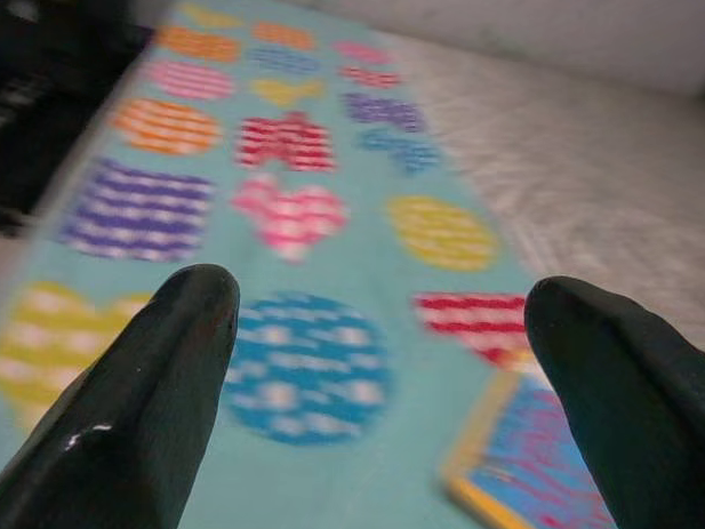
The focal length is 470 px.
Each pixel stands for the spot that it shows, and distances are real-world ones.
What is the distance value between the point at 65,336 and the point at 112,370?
29.3cm

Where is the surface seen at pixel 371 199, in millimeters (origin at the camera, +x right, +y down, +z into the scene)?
(23, -75, 541)

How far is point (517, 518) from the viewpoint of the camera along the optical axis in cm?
27.1

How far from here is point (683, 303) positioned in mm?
540

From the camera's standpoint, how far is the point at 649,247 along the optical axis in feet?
2.077

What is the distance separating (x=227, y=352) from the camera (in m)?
0.098

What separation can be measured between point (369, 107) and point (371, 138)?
0.123 metres

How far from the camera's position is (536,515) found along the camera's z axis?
27.5 cm

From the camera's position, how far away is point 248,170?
1.726 feet

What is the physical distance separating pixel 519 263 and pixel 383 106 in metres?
0.412

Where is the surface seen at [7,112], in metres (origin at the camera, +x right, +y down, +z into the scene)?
(-0.686, -0.302, 0.929)

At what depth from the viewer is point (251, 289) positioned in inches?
15.05

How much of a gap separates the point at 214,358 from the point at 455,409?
27.8 centimetres

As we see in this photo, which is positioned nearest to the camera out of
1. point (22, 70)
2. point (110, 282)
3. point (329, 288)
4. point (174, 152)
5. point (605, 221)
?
point (110, 282)

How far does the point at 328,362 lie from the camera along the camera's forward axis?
34.1 cm

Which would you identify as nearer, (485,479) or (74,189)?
(485,479)

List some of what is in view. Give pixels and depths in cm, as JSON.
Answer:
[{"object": "book", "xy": [535, 493], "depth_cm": 28.7}]

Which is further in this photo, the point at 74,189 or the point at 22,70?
the point at 22,70
